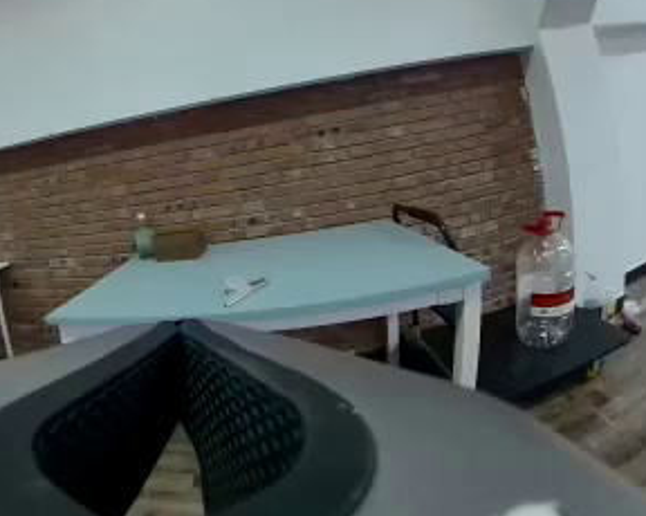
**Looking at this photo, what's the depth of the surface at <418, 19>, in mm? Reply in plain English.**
The surface at <418, 19> sits 1305 mm from the camera.

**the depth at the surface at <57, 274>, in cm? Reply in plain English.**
The camera sees the surface at <57, 274> at a depth of 145.0 cm.

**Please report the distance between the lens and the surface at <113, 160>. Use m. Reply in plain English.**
The surface at <113, 160> sits 1.352 m from the camera.

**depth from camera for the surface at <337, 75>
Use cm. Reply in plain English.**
The depth of the surface at <337, 75> is 131.4 cm.

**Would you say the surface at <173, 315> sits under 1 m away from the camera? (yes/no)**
Yes.

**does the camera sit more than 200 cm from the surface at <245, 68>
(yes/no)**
No.

